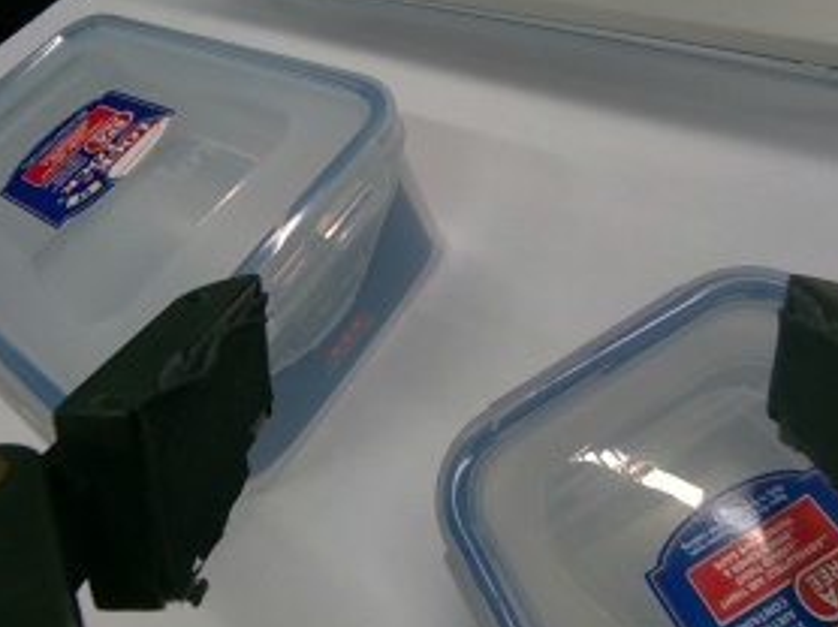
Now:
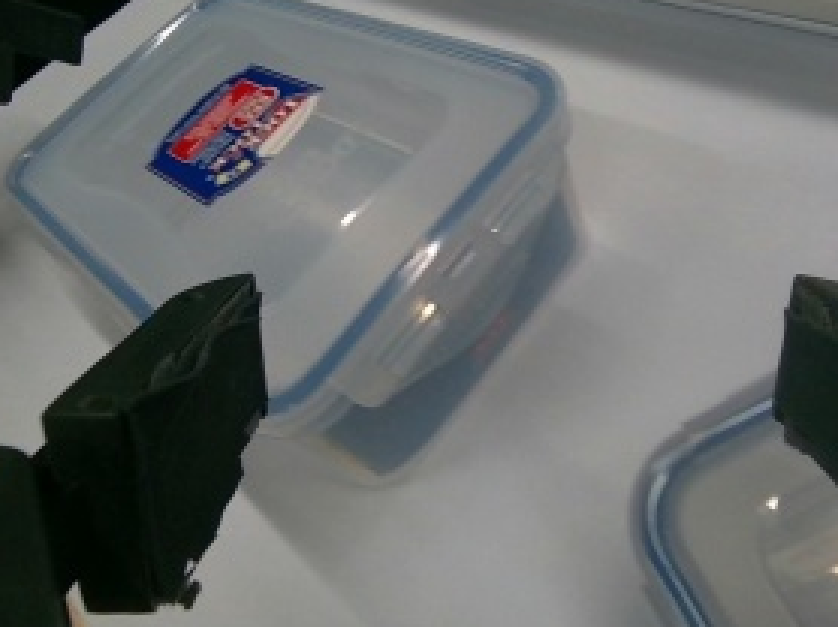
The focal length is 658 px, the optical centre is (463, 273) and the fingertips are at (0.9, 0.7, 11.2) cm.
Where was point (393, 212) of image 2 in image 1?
[232, 225]
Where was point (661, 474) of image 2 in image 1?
[465, 452]
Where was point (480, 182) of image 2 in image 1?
[314, 192]
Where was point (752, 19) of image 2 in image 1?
[597, 36]
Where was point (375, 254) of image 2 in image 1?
[213, 265]
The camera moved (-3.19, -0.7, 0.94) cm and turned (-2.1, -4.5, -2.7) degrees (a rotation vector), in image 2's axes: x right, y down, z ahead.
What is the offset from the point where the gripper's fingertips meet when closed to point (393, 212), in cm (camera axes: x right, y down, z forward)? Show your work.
Match in image 1: (232, 225)
Lens distortion: small
With the camera's turn undone = (232, 225) rotated by (2.1, 4.5, 2.7) degrees = (291, 193)
Shift in x = 291 - 393 = -102 px
Pixels from centre = 291 - 463 = -172 px
Depth = (focal length * move right - pixels from centre * move ahead) / shift = (658 * (-3.19) - (-172) * 0.94) / (-102) = (-2099.02 - (-161.68)) / (-102) = -1937.34 / (-102) = 19.0 cm
Right of the camera = (x - centre x) * depth / focal length = (393 - 463) * 19.0 / 658 = -2.0 cm
Down from the camera = (y - centre y) * depth / focal length = (212 - 273) * 19.0 / 658 = -1.8 cm
Offset = (right, down, depth) - fingertips = (-2.0, -1.8, 19.0) - (0.9, 0.7, 11.2) = (-2.9, -2.5, 7.8) cm
Between the fingers? no
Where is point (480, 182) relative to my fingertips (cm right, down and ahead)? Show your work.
Match in image 1: (314, 192)
Lens distortion: small
With the camera's turn undone = (314, 192) rotated by (2.1, 4.5, 2.7) degrees = (371, 163)
Shift in x = 371 - 480 = -109 px
Pixels from centre = 371 - 463 = -92 px
Depth = (focal length * move right - pixels from centre * move ahead) / shift = (658 * (-3.19) - (-92) * 0.94) / (-109) = (-2099.02 - (-86.48)) / (-109) = -2012.54 / (-109) = 18.5 cm
Right of the camera = (x - centre x) * depth / focal length = (480 - 463) * 18.5 / 658 = 0.5 cm
Down from the camera = (y - centre y) * depth / focal length = (182 - 273) * 18.5 / 658 = -2.6 cm
Offset = (right, down, depth) - fingertips = (0.5, -2.6, 18.5) - (0.9, 0.7, 11.2) = (-0.4, -3.3, 7.3) cm
Between the fingers? no
